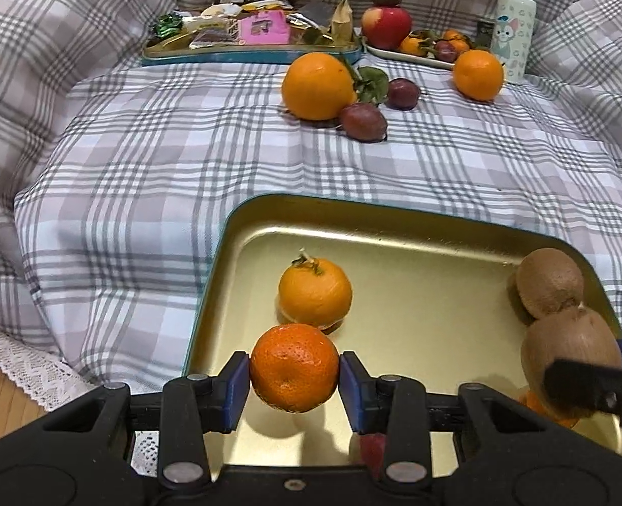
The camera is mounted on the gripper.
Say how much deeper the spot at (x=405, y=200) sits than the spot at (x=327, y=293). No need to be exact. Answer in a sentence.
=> The spot at (x=405, y=200) is 71 millimeters farther back.
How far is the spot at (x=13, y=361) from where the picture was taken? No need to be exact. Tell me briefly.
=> Roughly 358 millimeters.
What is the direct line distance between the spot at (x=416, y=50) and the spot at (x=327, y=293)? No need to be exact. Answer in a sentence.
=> I get 433 millimeters.
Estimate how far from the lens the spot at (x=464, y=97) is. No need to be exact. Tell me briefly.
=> 439 millimeters, roughly.
